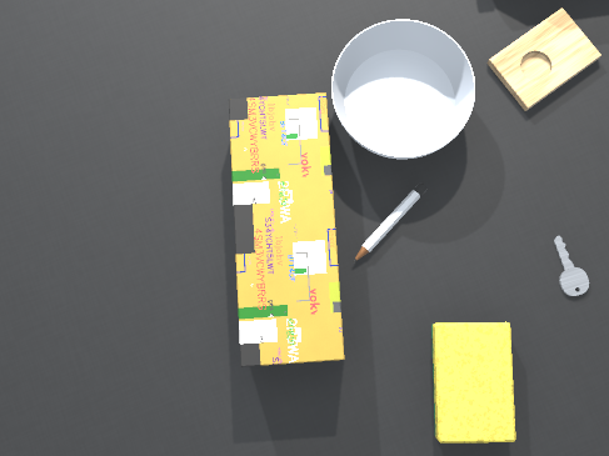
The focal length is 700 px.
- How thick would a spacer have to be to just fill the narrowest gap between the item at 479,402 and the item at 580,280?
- 6 cm
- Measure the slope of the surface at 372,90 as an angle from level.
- 0°
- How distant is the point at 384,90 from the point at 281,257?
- 18 cm
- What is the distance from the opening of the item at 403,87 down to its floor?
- 4 cm
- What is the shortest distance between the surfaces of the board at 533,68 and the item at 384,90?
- 3 cm
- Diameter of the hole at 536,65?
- 3 cm
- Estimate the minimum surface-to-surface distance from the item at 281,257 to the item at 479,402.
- 7 cm
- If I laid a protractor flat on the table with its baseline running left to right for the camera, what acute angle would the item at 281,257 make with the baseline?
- 87°
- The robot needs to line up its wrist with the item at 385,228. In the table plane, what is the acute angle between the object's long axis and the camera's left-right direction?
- 47°
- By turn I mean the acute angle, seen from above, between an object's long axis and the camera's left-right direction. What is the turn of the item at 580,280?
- 73°
